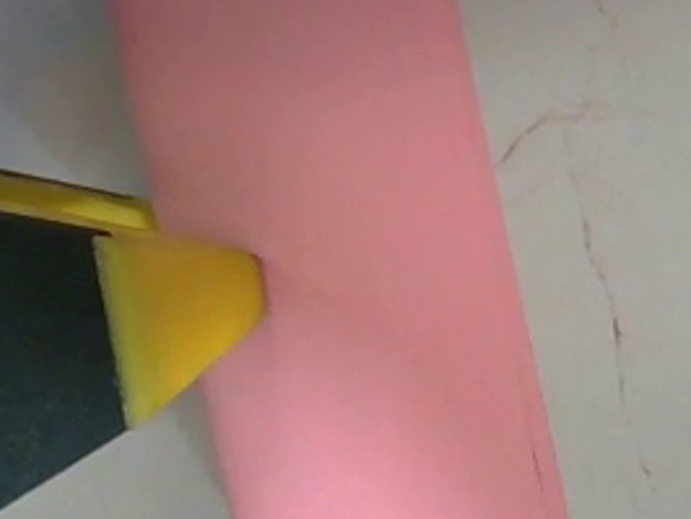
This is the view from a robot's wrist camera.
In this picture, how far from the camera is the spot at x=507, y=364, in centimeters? It's 17.9 centimeters away.
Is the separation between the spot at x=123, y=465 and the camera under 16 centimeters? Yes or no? no
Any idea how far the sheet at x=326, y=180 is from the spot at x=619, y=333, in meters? Approximately 0.079 meters.
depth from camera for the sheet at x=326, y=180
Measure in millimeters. 213 millimeters.
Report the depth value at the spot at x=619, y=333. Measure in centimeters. 15.6 centimeters or so.
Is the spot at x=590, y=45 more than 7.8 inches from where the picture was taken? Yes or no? no
